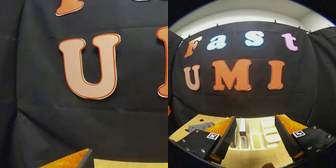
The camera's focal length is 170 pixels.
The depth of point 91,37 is 74.7 centimetres.
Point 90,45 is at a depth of 75.3 centimetres.
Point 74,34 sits 79.1 centimetres from the camera.
